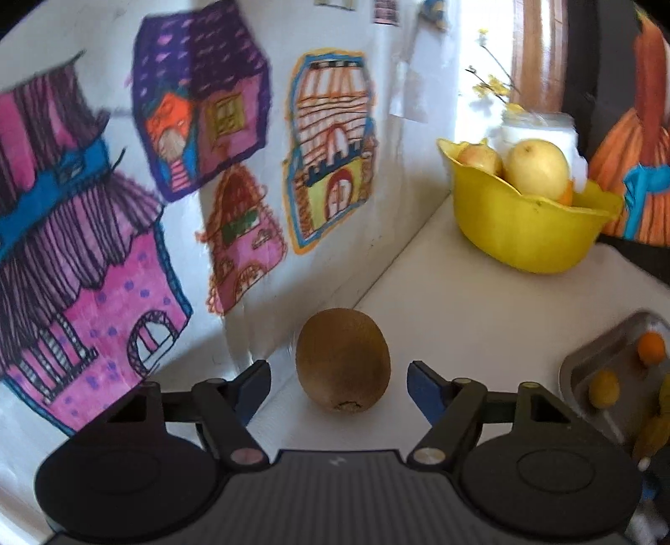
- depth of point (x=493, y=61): 270 mm
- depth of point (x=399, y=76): 180 mm
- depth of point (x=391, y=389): 187 mm
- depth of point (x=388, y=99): 176 mm
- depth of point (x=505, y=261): 273 mm
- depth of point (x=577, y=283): 267 mm
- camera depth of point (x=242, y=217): 113 mm
